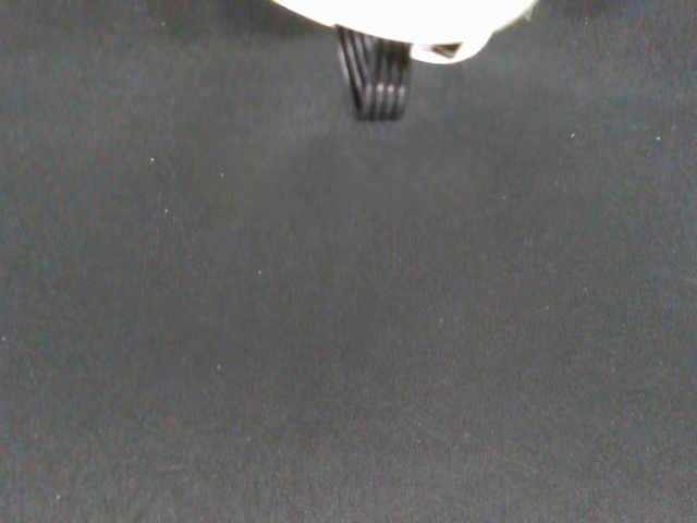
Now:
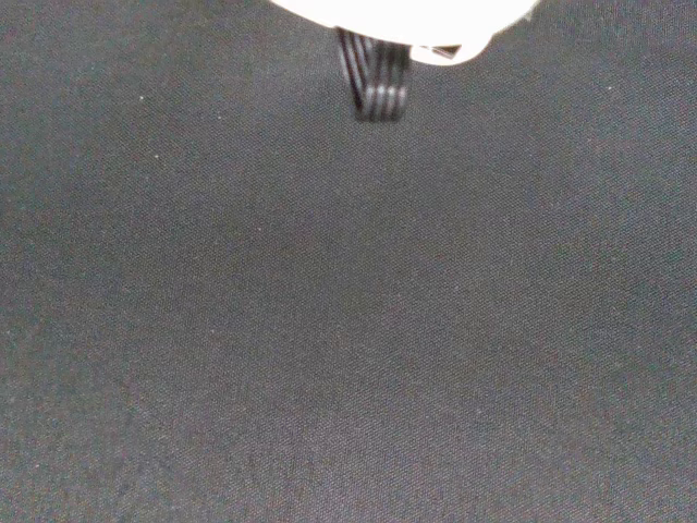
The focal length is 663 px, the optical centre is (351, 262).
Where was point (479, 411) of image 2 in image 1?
[467, 434]
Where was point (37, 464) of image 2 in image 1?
[58, 496]
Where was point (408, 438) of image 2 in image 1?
[402, 462]
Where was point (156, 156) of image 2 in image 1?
[165, 211]
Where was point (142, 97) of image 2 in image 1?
[152, 159]
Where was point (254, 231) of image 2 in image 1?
[254, 274]
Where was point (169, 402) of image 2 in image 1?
[179, 435]
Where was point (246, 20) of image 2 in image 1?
[244, 88]
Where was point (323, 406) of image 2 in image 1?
[322, 434]
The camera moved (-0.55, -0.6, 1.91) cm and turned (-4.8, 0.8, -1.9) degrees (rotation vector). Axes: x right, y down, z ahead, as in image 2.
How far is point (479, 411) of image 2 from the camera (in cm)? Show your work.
Same point in image 1: (467, 434)
Lens distortion: small
Without the rotation = (467, 434) rotated by (4.8, -0.8, 1.9) degrees = (451, 379)
Shift in y = 379 - 411 = -32 px
Pixels from centre = 379 - 262 = 117 px
Depth = (focal length * move down - pixels from centre * move ahead) / shift = (663 * (-0.6) - 117 * 1.91) / (-32) = (-397.8 - 223.47) / (-32) = -621.27 / (-32) = 19.4 cm
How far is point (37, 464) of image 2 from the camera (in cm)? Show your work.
Same point in image 1: (58, 496)
Lens distortion: small
Without the rotation = (58, 496) rotated by (4.8, -0.8, 1.9) degrees = (48, 427)
Shift in y = 427 - 464 = -37 px
Pixels from centre = 427 - 262 = 165 px
Depth = (focal length * move down - pixels from centre * move ahead) / shift = (663 * (-0.6) - 165 * 1.91) / (-37) = (-397.8 - 315.15) / (-37) = -712.95 / (-37) = 19.3 cm
